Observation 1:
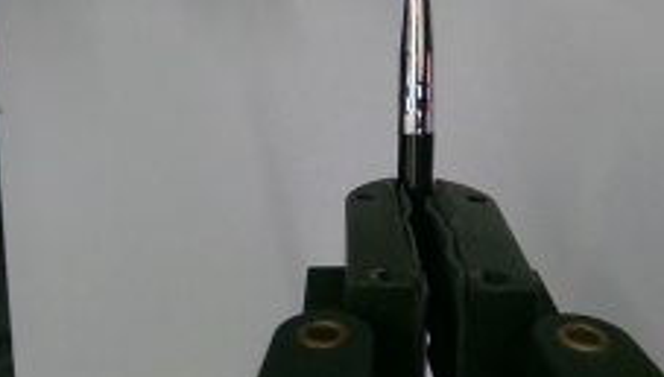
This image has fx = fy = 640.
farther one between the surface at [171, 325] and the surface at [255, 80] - The surface at [255, 80].
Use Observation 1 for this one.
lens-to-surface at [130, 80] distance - 25 centimeters.
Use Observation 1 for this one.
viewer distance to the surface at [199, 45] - 25 centimeters.
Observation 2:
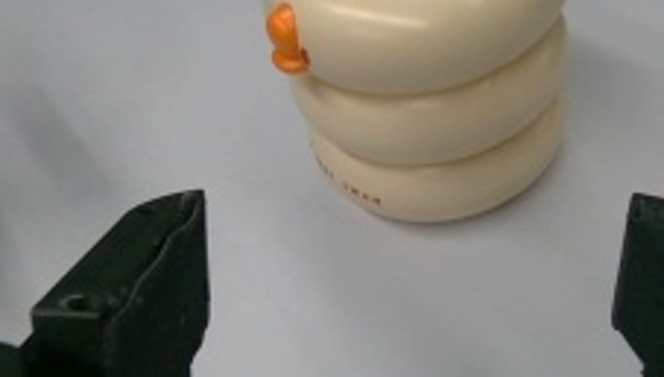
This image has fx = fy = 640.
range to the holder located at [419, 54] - 18 centimeters.
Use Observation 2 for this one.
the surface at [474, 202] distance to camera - 23 centimeters.
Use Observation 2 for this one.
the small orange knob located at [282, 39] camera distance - 20 centimeters.
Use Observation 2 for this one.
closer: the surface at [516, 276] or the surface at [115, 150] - The surface at [516, 276].
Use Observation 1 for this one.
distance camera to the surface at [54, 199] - 23 centimeters.
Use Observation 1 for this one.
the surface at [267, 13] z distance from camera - 25 centimeters.
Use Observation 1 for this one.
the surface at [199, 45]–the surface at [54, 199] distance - 8 centimeters.
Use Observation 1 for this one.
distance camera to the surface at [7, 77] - 26 centimeters.
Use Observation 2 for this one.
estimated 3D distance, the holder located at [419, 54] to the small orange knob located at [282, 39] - 4 centimeters.
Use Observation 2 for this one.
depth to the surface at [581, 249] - 22 centimeters.
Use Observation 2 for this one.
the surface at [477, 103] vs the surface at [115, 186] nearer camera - The surface at [477, 103].
